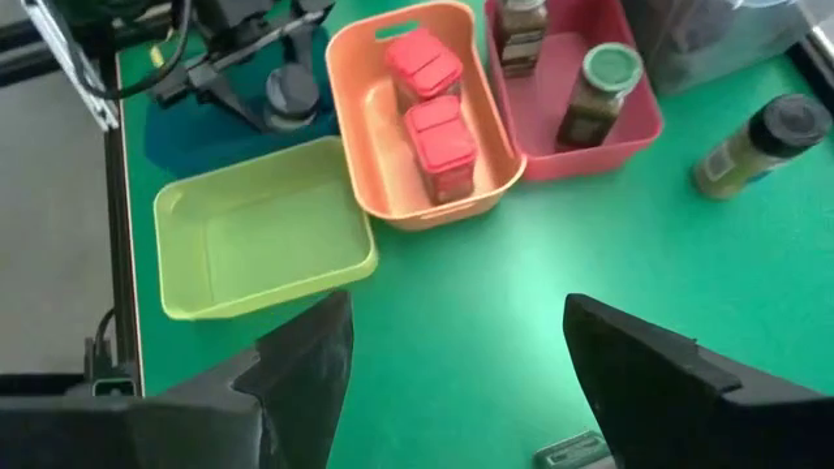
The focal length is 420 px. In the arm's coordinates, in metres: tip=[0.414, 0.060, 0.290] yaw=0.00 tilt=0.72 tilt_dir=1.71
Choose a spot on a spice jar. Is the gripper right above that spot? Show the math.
Spice jar: at (789, 125)
Spot straight below the gripper: (471, 368)
Error right in the image ≈ 0.239 m
Error up in the image ≈ 0.164 m
Image right, in the arm's axes = (cos(yaw), sin(yaw)) = (cos(0.00), sin(0.00)) = (1.000, 0.000)
Image up, in the arm's axes = (-sin(yaw), cos(yaw)) = (0.000, 1.000)
Move = error right × image right + error up × image up = 0.239 × (1.000, 0.000) + 0.164 × (0.000, 1.000) = (0.239, 0.164) m
New position = tip + move = (0.414, 0.060) + (0.239, 0.164) = (0.653, 0.224) m
Length of the move = √(0.239² + 0.164²) = 0.290 m
Lined up (within 0.02 m)? 0.290 ≥ 0.02, so no
